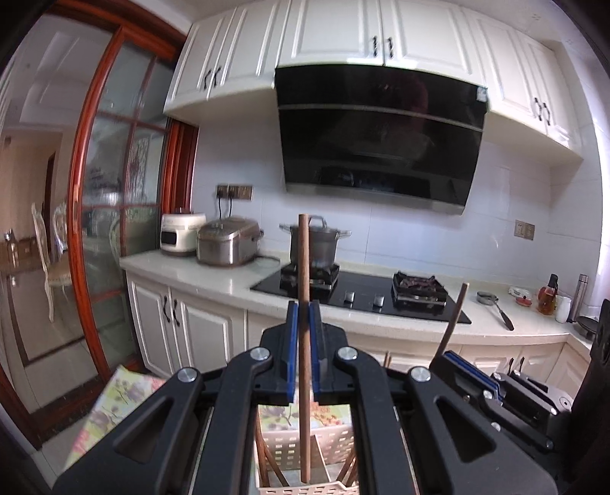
Find the white appliance and give the pixel.
column 181, row 237
Point to the black gas hob, then give the depth in centimeters.
column 362, row 297, 83.5 centimeters
How far does the camera sit from the white perforated basket?
21.8 centimeters
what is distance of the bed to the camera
I can't answer that: there isn't a bed in the photo.
Does this frame include the kitchen counter?
yes
